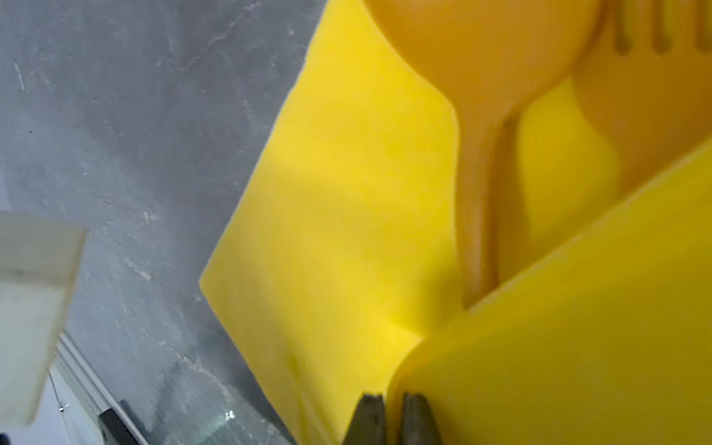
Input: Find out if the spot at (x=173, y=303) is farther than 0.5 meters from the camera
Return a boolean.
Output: False
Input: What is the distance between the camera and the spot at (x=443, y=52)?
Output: 0.074 meters
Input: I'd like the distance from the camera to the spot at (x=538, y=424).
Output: 0.082 meters
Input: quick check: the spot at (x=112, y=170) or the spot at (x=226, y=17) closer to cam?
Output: The spot at (x=226, y=17)
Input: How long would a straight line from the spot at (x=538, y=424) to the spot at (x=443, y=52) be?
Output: 0.058 meters
